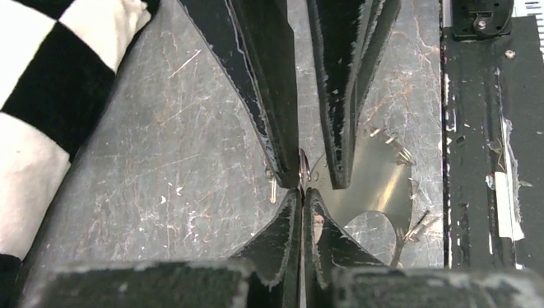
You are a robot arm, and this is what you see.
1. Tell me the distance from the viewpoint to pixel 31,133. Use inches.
approximately 19 inches
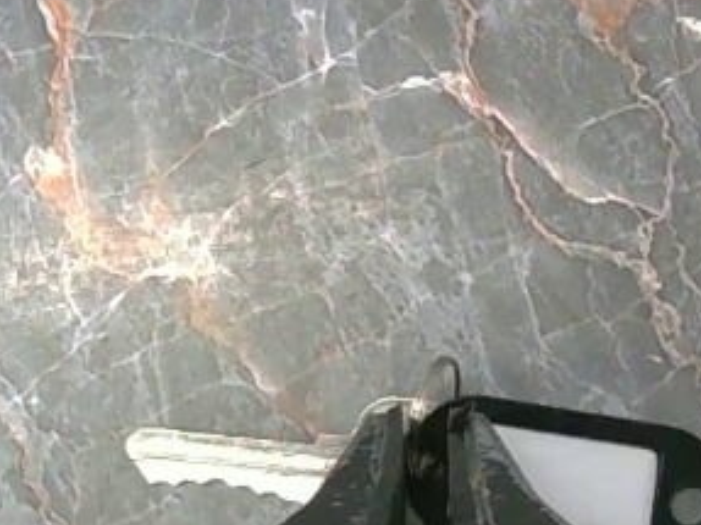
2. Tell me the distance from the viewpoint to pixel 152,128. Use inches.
approximately 7 inches
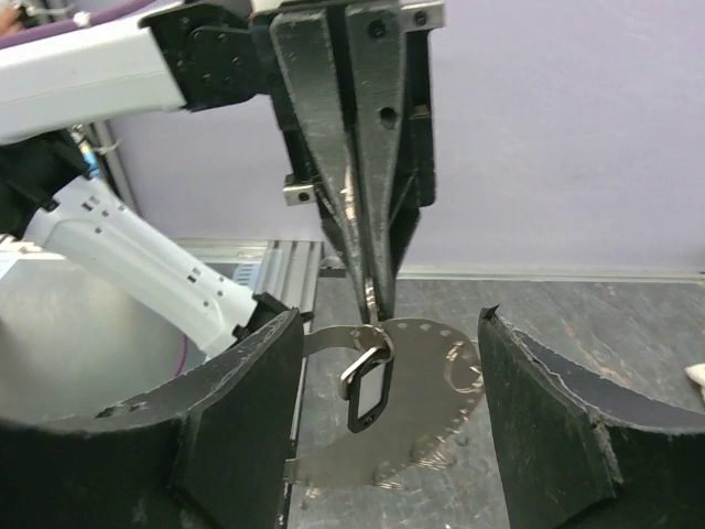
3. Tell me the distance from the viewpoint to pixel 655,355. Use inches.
approximately 25 inches
